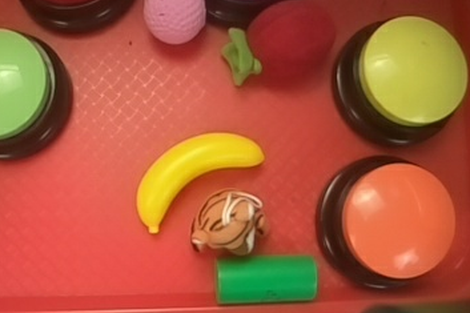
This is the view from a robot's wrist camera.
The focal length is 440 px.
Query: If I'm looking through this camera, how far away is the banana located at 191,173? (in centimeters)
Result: The banana located at 191,173 is at a depth of 27.7 centimeters.
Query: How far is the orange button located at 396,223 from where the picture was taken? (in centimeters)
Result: The depth of the orange button located at 396,223 is 26.1 centimeters.
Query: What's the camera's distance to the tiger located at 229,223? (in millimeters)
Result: In camera coordinates, the tiger located at 229,223 has a depth of 244 millimeters.
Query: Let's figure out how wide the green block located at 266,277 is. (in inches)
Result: The real-world width of the green block located at 266,277 is close to 1.1 inches.
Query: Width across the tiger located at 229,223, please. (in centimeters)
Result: The width across the tiger located at 229,223 works out to 4.1 centimeters.
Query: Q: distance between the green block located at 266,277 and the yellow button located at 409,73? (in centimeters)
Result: A straight line from the green block located at 266,277 to the yellow button located at 409,73 would be 15.2 centimeters long.
